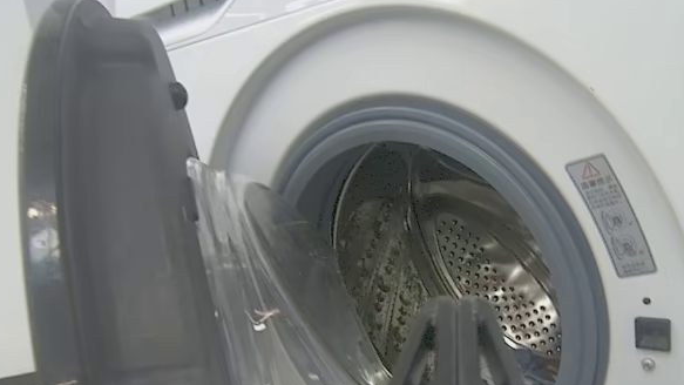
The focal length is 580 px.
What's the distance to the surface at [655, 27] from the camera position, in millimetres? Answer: 297 millimeters
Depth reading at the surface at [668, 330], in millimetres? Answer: 333 millimeters
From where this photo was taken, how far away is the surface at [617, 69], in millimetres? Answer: 314 millimeters
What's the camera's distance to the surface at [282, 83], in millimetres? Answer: 518 millimeters
